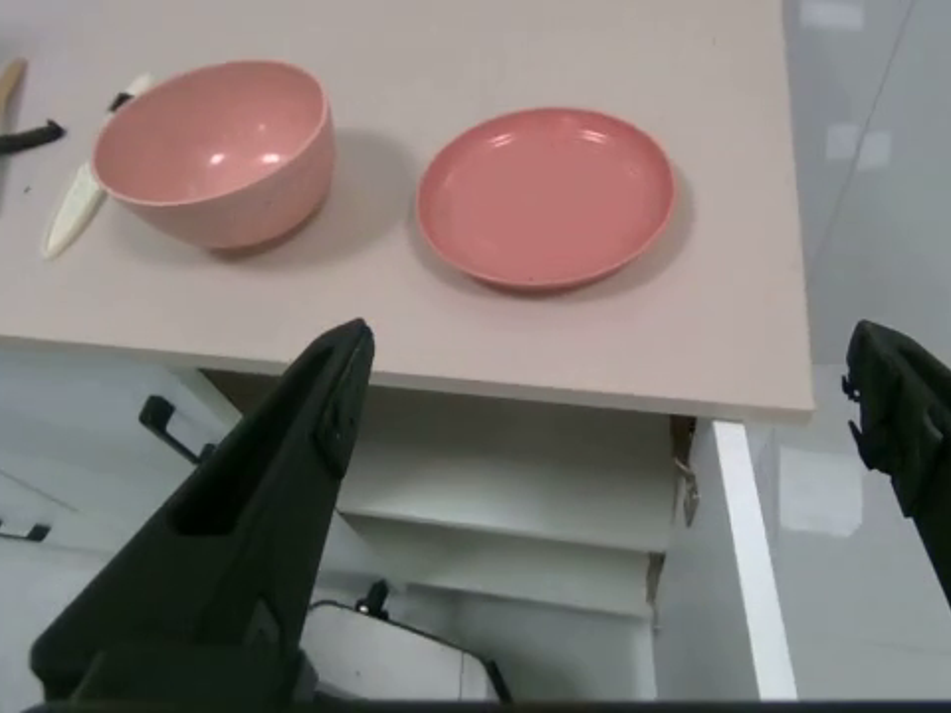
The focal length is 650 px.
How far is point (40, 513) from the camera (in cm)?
89.9
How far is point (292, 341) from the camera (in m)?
0.383
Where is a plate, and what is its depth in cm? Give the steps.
Pixel: (543, 195)
Endpoints: (417, 200), (676, 200)
Size in pixels = 676 − 417 = 259 px
Actual size ≈ 16.9 cm
Depth = focal length × actual size ÷ size in pixels = 650 × 16.9 ÷ 259 = 42.4 cm
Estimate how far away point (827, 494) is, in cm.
105.4
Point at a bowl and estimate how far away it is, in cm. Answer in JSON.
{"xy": [212, 149], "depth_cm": 45.5}
